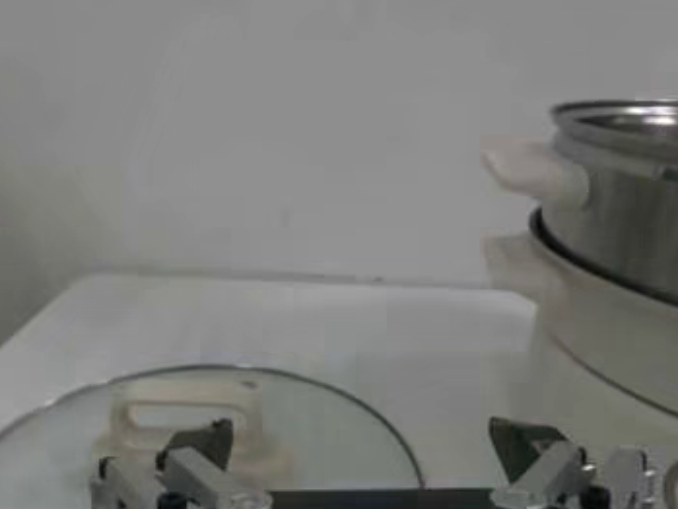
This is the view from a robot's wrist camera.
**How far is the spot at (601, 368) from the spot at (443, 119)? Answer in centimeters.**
around 37.8 centimeters

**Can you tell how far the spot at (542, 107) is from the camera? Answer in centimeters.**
around 65.2 centimeters

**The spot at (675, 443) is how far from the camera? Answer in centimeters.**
around 31.2 centimeters

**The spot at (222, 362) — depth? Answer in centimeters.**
around 53.5 centimeters

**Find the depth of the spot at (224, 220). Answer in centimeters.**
around 70.6 centimeters

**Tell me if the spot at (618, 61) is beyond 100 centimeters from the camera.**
no

